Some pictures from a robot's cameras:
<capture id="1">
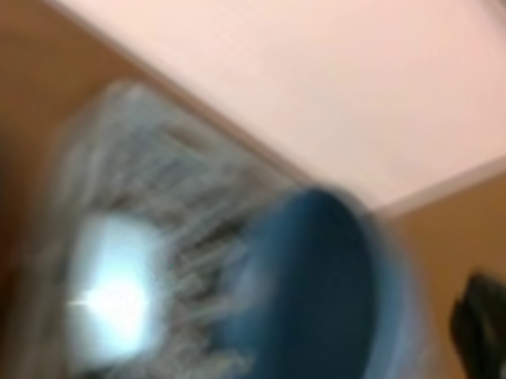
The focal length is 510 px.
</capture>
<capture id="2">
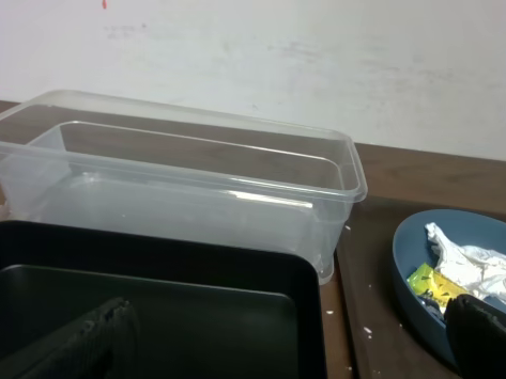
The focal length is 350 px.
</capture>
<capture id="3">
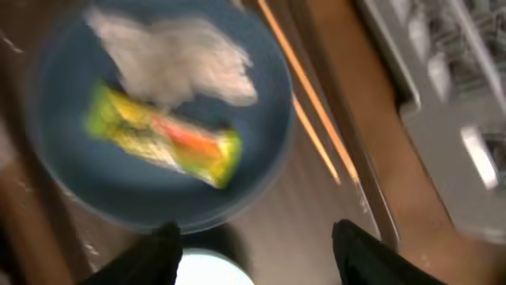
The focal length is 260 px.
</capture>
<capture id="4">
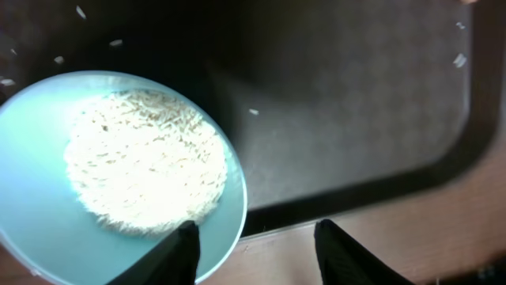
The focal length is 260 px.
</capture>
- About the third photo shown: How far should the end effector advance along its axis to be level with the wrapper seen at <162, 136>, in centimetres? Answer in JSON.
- {"result_cm": 13.8}
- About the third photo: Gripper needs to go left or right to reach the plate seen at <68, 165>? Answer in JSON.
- {"result": "left"}
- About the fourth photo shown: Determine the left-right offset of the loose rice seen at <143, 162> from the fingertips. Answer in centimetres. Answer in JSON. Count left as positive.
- {"left_cm": 6.7}
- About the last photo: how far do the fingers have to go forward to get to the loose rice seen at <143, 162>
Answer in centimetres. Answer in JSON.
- {"result_cm": 6.4}
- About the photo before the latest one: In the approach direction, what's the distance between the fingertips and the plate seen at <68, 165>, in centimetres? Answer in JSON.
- {"result_cm": 9.6}
